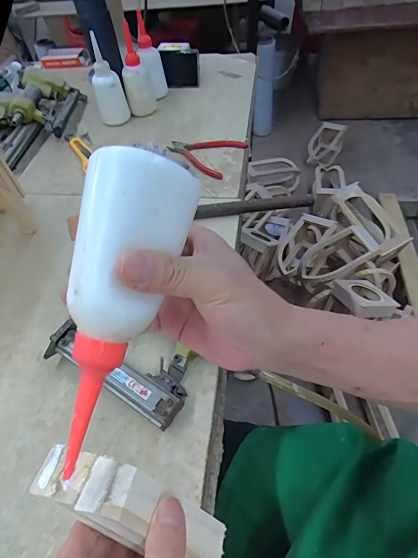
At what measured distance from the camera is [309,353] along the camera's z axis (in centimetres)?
23.4

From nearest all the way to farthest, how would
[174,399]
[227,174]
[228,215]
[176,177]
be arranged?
[176,177] < [174,399] < [228,215] < [227,174]

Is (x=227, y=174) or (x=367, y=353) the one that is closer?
(x=367, y=353)

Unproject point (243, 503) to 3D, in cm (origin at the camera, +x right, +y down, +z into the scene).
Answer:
(4.2, 27.4, 44.3)

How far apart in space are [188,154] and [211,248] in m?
0.51

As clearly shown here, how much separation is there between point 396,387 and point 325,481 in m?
0.22

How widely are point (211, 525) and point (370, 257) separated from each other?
1.00m

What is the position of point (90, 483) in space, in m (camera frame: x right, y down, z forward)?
(-0.068, 0.118, 0.208)

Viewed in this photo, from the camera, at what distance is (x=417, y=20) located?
1434 mm

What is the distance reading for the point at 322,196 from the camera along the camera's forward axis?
1.47 m

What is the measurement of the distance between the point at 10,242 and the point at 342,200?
3.350ft

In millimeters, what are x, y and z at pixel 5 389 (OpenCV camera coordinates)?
(-236, 128, 422)

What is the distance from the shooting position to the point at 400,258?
1218mm

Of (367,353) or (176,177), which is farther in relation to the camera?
(367,353)

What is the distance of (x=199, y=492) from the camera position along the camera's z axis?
0.34 metres

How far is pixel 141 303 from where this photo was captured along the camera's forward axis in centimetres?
19.3

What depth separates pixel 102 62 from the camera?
2.374ft

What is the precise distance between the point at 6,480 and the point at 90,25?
2.449ft

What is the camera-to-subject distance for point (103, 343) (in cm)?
19.6

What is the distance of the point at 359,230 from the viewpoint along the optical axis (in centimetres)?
110.2

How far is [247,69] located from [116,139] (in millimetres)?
418

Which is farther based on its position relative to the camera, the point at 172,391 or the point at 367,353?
the point at 172,391

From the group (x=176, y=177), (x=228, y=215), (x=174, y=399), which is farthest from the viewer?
(x=228, y=215)
